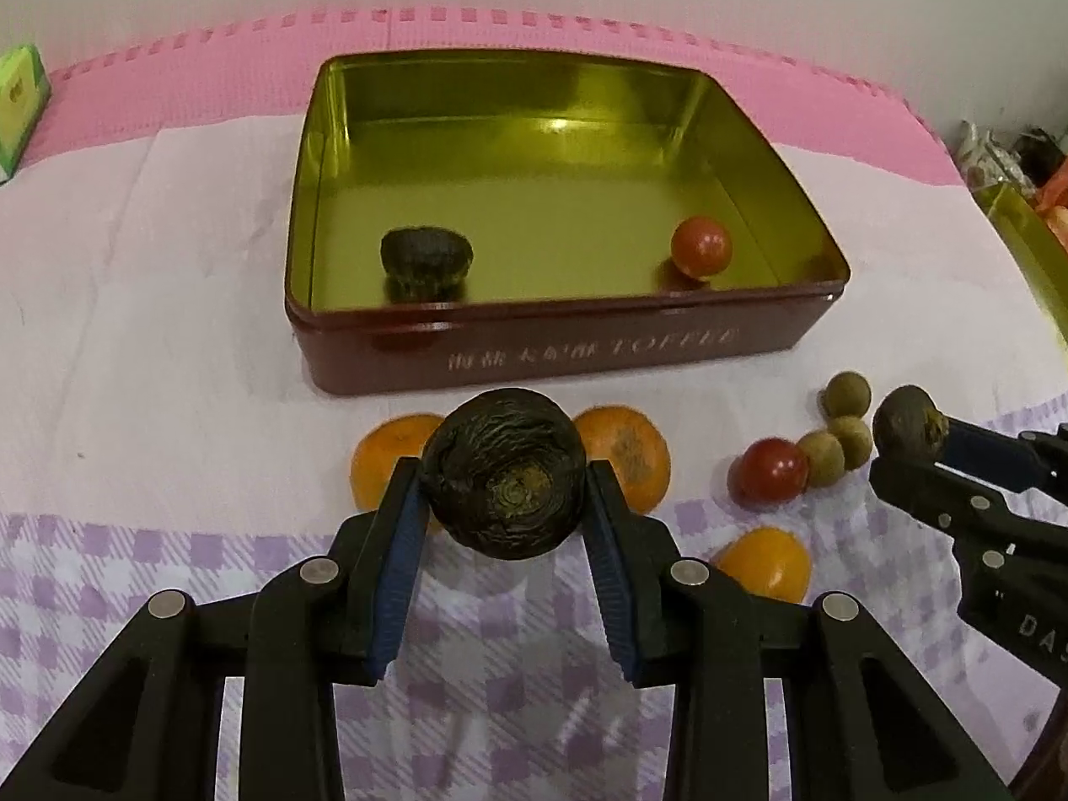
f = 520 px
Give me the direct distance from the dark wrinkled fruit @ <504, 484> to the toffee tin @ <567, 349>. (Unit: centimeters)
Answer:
I'd say 8.9 cm.
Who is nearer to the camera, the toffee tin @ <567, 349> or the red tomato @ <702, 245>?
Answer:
Closer: the toffee tin
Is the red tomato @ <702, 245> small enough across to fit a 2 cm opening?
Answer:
No
